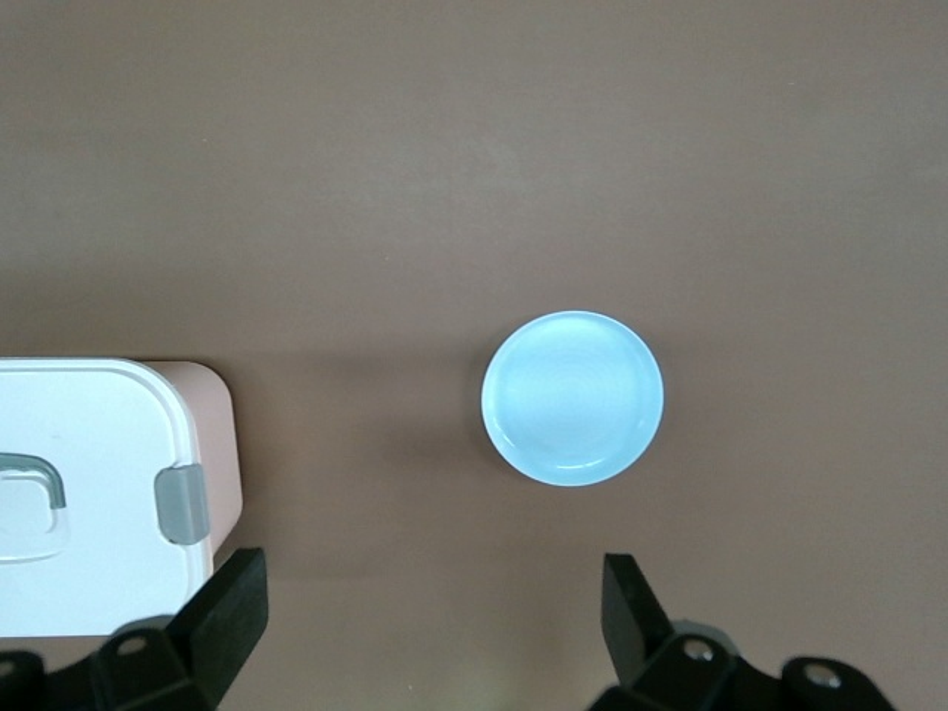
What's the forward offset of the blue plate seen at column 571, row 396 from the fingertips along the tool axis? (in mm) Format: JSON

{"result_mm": 430}

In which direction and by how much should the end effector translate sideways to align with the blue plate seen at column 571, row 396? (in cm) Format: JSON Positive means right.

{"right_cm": 11.2}

